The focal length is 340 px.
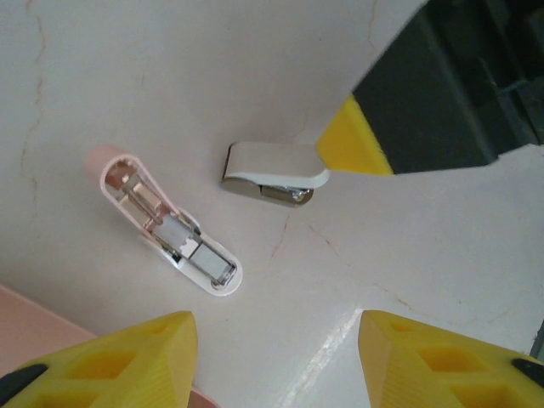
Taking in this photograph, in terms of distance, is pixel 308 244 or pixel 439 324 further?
pixel 439 324

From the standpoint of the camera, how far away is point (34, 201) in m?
0.189

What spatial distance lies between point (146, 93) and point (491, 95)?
198 mm

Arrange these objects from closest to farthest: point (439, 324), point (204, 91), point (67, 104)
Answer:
point (67, 104) → point (204, 91) → point (439, 324)

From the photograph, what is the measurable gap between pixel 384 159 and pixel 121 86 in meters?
0.181

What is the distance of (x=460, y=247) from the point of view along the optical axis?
28.1 cm

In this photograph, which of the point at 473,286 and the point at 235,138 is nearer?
the point at 235,138

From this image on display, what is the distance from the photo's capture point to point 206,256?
195 mm

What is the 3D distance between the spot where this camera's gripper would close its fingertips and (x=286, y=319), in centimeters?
13.3

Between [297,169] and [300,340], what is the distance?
113 mm

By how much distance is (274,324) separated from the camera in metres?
0.216

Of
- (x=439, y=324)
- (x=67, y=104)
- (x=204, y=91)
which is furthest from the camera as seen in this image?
(x=439, y=324)

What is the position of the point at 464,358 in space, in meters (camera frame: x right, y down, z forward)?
(0.039, 0.032, 0.068)

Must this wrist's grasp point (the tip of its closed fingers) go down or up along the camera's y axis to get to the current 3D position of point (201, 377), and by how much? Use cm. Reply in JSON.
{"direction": "down", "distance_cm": 6.8}

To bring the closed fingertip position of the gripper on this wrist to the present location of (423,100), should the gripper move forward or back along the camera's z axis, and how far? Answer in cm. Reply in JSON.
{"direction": "forward", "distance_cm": 2.2}

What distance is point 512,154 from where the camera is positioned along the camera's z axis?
0.329 meters

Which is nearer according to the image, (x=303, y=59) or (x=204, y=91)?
(x=204, y=91)

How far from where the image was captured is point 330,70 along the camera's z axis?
0.279m

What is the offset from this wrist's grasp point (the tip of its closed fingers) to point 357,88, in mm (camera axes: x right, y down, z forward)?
(30, -78, 31)

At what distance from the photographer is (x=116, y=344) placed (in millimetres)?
72

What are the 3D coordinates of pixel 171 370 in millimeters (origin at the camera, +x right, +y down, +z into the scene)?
(-23, 37, 74)

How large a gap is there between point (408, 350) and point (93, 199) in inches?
7.52

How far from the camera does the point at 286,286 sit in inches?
8.83

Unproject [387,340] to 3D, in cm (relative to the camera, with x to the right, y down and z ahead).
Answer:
(2.5, 3.0, 7.2)

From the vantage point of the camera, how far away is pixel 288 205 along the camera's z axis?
233 millimetres

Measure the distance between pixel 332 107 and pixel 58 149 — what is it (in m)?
0.197

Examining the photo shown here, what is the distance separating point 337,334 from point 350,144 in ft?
0.481
